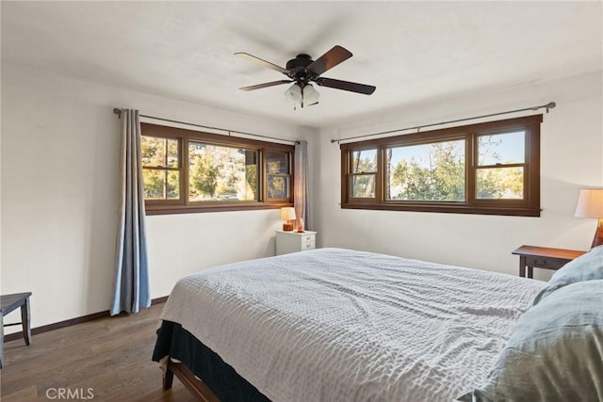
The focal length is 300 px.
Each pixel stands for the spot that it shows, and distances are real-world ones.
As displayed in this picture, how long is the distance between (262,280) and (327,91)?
7.51 feet

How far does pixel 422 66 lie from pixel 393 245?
93.8 inches

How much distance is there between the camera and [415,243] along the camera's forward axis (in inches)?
156

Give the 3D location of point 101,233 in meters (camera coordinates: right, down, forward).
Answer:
(-2.11, 0.35, 3.16)

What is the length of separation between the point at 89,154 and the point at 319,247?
11.4 ft

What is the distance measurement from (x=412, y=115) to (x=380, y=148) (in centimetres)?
65

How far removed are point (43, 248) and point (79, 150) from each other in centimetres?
100

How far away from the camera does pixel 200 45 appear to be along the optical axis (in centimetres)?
226

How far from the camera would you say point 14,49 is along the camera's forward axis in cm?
237

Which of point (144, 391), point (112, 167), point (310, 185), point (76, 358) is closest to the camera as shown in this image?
point (144, 391)

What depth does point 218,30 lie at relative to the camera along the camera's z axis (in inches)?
80.7

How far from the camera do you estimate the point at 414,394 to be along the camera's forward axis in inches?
34.0

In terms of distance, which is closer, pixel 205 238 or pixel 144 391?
pixel 144 391

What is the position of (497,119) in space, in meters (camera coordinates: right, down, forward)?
(2.16, -0.91, 3.31)

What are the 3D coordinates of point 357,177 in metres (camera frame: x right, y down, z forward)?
(0.89, -0.37, 4.75)

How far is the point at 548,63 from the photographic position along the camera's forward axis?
2.59 m

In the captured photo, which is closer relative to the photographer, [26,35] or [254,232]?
[26,35]

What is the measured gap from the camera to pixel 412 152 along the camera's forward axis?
13.6ft

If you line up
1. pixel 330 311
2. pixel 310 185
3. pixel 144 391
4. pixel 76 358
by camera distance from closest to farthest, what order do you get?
pixel 330 311
pixel 144 391
pixel 76 358
pixel 310 185

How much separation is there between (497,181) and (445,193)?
1.98 feet

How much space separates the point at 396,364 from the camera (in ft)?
3.19

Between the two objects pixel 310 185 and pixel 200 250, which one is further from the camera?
pixel 310 185

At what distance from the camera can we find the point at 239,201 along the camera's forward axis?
14.4ft
